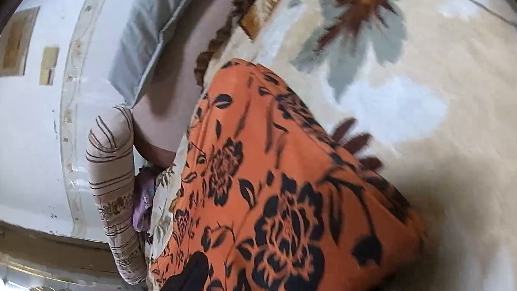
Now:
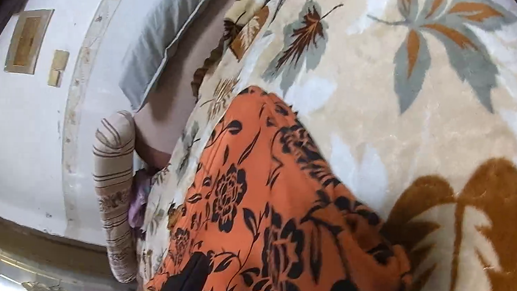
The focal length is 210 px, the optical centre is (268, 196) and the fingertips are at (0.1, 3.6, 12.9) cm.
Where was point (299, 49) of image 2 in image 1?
[353, 26]
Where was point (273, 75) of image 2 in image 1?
[314, 63]
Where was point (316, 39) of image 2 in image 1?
[382, 14]
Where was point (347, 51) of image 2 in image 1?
[451, 42]
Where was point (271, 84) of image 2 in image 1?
[310, 76]
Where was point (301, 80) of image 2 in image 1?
[373, 78]
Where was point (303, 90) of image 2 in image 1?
[382, 96]
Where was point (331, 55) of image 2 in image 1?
[422, 44]
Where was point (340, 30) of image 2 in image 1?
[426, 6]
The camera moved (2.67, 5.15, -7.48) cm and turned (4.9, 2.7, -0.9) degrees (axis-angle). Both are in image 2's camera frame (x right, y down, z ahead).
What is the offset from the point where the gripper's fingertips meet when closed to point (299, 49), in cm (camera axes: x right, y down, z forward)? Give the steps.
In image 1: (353, 26)
Lens distortion: too large to triangulate
Depth by eye ≈ 20.0 cm
Right of the camera ≈ 3.7 cm
Down from the camera ≈ -17.3 cm
Offset = (right, down, depth) − fingertips = (3.7, -17.3, 20.0) − (0.1, 3.6, 12.9) = (3.6, -20.9, 7.1) cm
If I closed now, would that point be between the fingertips? no
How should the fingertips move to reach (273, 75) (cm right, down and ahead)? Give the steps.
In image 1: (314, 63)
Lens distortion: too large to triangulate
Depth by eye ≈ 23.0 cm
Right of the camera ≈ 0.7 cm
Down from the camera ≈ -15.0 cm
Offset = (right, down, depth) − fingertips = (0.7, -15.0, 23.0) − (0.1, 3.6, 12.9) = (0.6, -18.6, 10.1) cm
If I closed now, would that point be between the fingertips? no
